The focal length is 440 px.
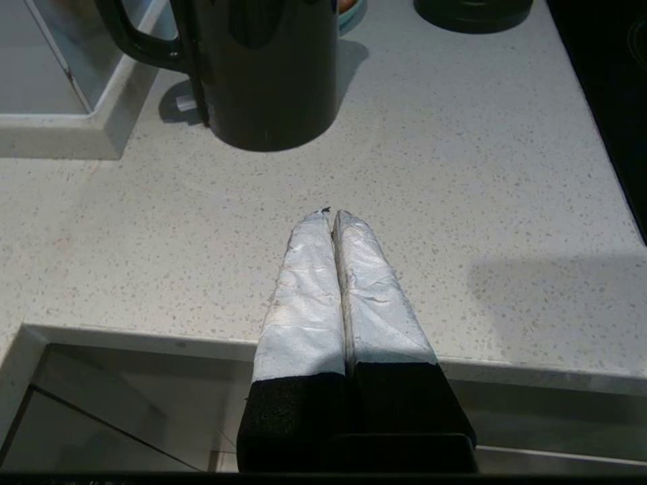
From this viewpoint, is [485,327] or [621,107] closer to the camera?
[485,327]

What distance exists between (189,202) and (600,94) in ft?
1.331

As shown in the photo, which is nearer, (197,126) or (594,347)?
(594,347)

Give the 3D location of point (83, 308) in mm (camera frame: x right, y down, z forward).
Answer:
(-184, 51, 322)

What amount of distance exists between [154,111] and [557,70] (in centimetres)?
41.9

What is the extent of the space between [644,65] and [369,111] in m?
0.283

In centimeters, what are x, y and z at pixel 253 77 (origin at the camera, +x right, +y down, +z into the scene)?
(-5.5, -12.8, 33.7)

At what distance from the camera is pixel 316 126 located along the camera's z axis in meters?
0.406

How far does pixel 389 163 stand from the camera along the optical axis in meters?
0.401

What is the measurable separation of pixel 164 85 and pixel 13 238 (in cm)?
22.2

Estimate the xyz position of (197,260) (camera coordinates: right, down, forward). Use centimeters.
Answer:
(-10.2, 1.4, 34.7)

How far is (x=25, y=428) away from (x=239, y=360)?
0.180m

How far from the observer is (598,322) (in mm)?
316

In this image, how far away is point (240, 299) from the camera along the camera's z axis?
0.328 metres

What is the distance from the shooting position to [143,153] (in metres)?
0.414

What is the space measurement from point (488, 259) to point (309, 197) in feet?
0.502

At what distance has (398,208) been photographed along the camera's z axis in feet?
1.225

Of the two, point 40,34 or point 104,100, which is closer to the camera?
point 40,34

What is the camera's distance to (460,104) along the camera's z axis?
44.1cm

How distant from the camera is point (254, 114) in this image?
36.7 cm

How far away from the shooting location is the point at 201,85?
35.9 centimetres
